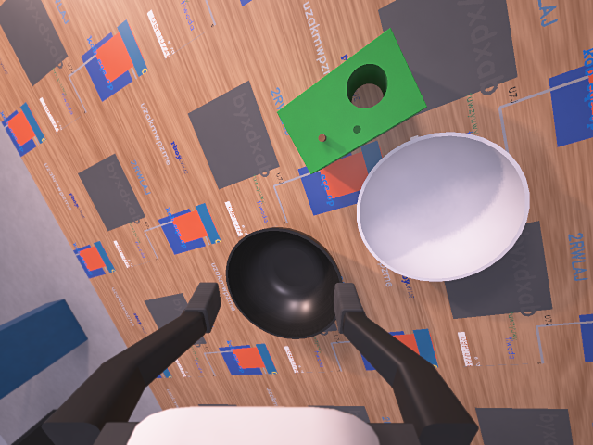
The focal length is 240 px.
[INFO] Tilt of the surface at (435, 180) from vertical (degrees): 90
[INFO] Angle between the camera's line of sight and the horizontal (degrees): 67
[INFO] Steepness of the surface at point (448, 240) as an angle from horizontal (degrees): 32
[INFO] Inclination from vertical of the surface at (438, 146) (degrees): 35
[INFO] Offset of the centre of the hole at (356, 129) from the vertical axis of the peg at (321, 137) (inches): 1.1
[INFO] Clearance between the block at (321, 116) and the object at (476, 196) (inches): 0.6
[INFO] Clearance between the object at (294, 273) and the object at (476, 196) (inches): 1.4
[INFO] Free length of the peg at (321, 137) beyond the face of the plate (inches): 0.3
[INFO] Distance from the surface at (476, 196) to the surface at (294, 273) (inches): 8.4
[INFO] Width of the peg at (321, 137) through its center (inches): 0.2
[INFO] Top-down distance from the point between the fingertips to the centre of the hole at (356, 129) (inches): 3.7
